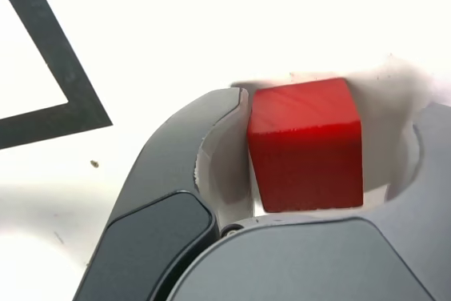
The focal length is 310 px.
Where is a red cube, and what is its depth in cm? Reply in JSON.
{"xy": [304, 126], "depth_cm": 10.9}
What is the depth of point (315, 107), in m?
0.118
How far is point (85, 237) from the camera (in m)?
0.213
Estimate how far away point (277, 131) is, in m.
0.109
